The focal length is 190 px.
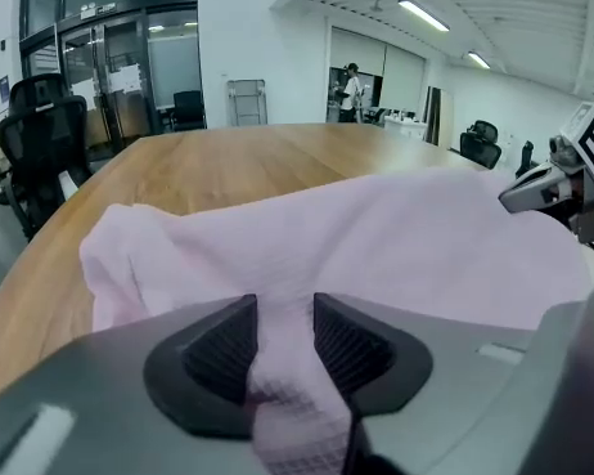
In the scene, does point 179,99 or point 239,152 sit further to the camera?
point 179,99

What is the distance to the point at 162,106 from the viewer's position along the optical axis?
2.44 meters

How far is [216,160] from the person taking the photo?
0.34 metres

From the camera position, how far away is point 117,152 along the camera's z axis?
8.247 feet

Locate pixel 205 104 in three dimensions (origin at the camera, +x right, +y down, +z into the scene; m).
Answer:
(-1.513, -2.150, 2.511)

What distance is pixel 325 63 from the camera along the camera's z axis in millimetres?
2779

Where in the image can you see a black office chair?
(41,140)

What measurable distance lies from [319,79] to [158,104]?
3067 millimetres

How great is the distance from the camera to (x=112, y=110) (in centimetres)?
202.1

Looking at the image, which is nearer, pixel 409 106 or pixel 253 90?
pixel 253 90

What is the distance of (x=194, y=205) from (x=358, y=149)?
394 millimetres

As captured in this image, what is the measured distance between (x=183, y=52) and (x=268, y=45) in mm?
1481

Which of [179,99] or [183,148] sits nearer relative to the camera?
[183,148]

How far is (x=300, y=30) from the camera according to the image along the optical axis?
2221mm

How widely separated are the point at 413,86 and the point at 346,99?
2.79m

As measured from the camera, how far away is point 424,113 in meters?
4.52

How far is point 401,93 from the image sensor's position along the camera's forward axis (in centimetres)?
393.3

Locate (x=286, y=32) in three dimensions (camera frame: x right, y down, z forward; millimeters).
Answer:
(-117, -3424, 2182)
